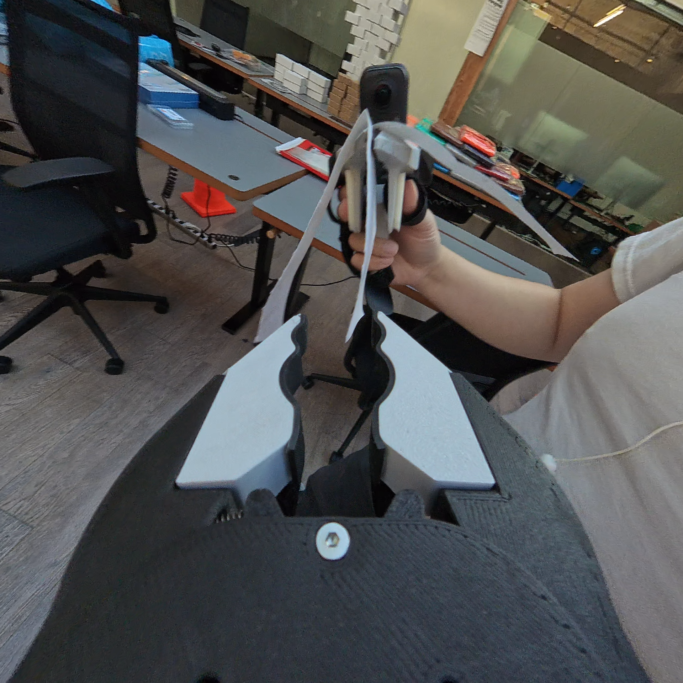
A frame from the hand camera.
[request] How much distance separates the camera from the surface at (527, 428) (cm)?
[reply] 31.9 cm
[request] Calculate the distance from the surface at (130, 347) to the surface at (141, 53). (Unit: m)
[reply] 1.264 m
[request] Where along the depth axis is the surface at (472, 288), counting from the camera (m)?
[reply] 0.336 m
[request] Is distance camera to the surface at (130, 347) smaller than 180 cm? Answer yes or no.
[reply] Yes
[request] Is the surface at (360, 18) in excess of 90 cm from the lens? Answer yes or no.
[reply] Yes
